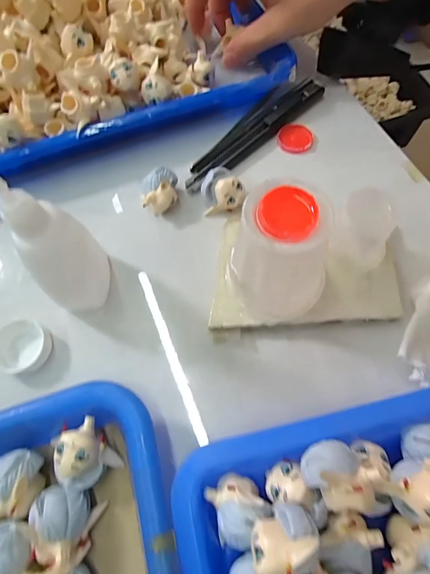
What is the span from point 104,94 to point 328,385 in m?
0.23

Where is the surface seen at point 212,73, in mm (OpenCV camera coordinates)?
(-2, -163, 261)

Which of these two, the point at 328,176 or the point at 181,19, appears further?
the point at 181,19

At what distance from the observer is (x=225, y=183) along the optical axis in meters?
0.21

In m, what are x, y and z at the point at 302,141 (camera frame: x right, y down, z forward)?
(0.065, -0.109, 0.255)

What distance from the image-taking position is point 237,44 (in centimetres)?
26.0

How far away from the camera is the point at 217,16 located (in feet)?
0.89

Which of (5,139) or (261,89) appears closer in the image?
(5,139)

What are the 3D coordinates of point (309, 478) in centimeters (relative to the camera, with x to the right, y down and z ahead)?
(3.8, 7.6, 13.6)

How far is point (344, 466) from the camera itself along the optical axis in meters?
0.13

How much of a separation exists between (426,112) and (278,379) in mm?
568

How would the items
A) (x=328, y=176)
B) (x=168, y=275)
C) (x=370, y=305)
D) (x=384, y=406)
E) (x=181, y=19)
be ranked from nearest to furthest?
(x=384, y=406), (x=370, y=305), (x=168, y=275), (x=328, y=176), (x=181, y=19)

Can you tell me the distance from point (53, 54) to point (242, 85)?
13.3 cm

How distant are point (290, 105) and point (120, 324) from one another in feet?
0.67

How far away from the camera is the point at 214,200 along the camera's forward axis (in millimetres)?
225

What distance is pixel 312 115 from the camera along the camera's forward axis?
0.860ft

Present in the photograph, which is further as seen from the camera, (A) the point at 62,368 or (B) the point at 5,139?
(B) the point at 5,139

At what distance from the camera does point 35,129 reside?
23.9 cm

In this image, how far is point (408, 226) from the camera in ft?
0.71

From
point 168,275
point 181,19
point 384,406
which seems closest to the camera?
point 384,406

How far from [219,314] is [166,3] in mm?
264

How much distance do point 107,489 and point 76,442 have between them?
0.03 metres

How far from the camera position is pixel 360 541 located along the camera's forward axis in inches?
5.47
